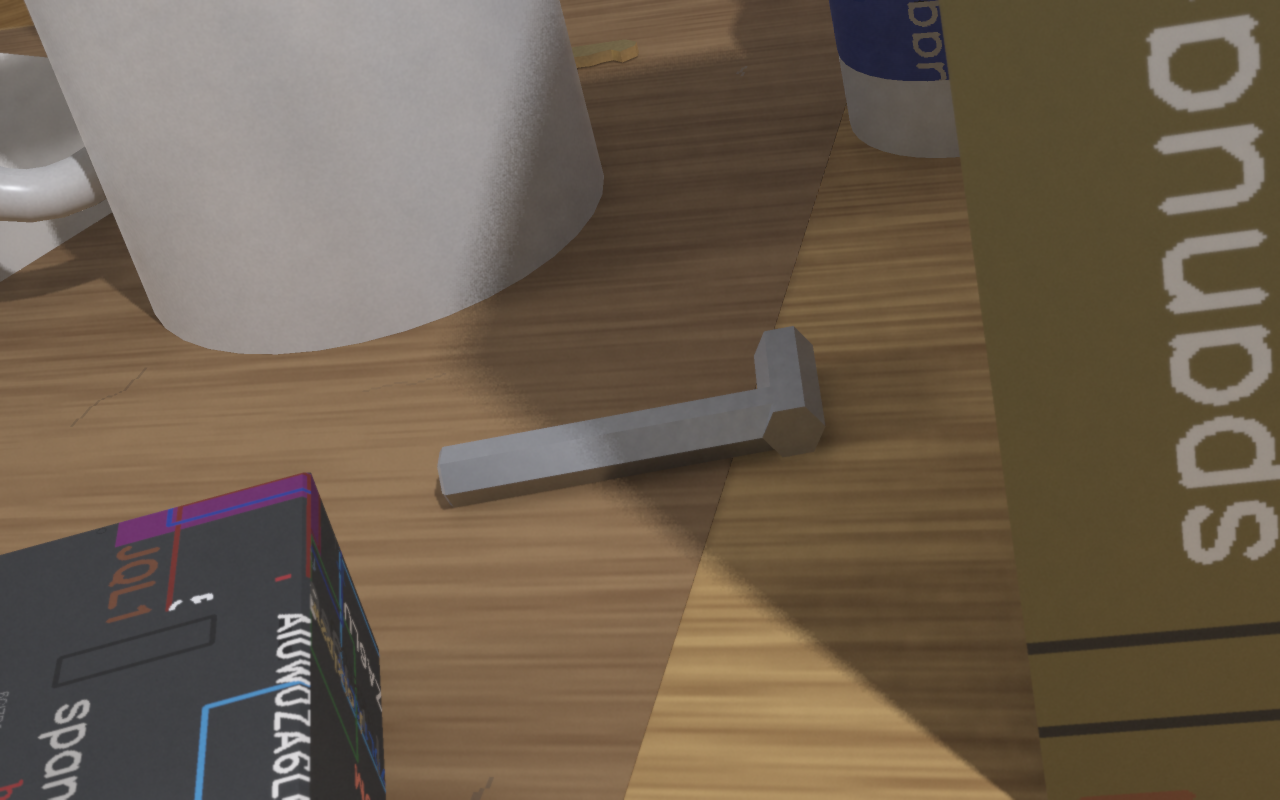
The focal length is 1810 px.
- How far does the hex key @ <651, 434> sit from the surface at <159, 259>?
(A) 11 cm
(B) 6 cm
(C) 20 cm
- (A) 11 cm
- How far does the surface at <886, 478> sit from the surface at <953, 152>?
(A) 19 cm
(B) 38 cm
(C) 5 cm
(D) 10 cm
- (D) 10 cm
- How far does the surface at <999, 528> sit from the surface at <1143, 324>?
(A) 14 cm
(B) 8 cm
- (B) 8 cm
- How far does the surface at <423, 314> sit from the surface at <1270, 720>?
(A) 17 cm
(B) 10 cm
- (A) 17 cm
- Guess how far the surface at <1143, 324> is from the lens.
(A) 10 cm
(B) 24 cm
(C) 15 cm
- (C) 15 cm
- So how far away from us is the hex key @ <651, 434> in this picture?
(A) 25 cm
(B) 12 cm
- (A) 25 cm
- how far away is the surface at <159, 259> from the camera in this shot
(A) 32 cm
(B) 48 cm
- (A) 32 cm
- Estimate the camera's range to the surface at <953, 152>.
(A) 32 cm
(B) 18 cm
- (A) 32 cm
